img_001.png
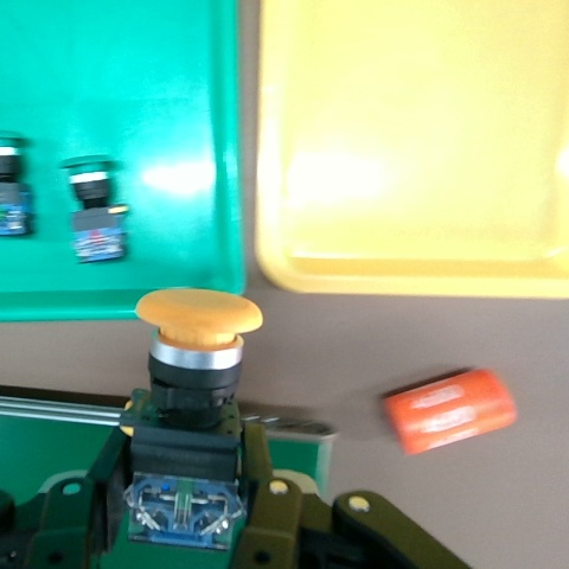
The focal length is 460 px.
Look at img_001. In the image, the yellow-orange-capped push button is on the left.
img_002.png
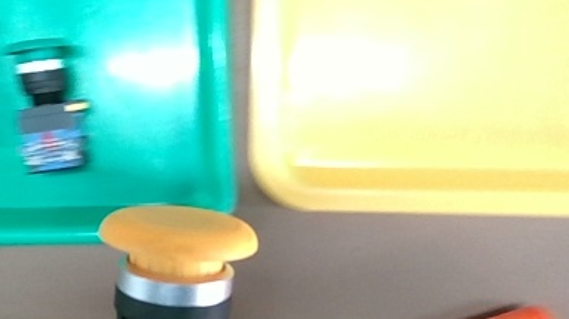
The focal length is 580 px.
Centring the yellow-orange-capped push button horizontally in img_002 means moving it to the right.
